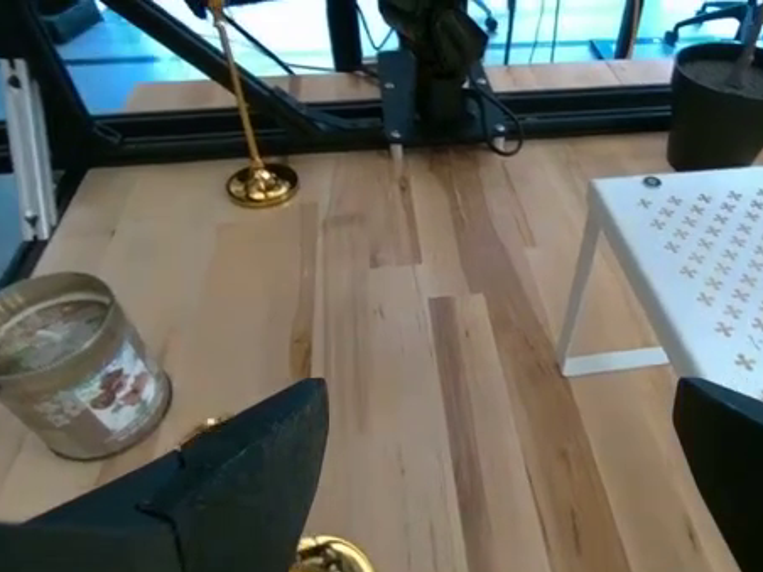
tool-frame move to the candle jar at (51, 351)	left: 0.24 m, down: 0.07 m and forward: 0.17 m
